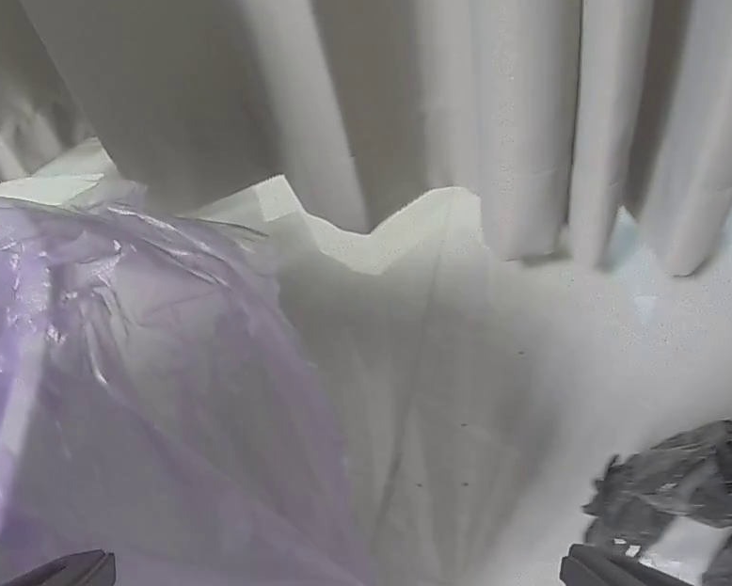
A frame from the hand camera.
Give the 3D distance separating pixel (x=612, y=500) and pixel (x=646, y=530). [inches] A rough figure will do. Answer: 1
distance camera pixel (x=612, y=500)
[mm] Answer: 207
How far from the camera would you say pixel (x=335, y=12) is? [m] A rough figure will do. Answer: 0.27
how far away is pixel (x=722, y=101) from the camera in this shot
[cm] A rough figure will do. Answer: 23
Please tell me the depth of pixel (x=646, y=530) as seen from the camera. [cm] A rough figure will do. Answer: 19
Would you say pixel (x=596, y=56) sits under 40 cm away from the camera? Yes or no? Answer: yes
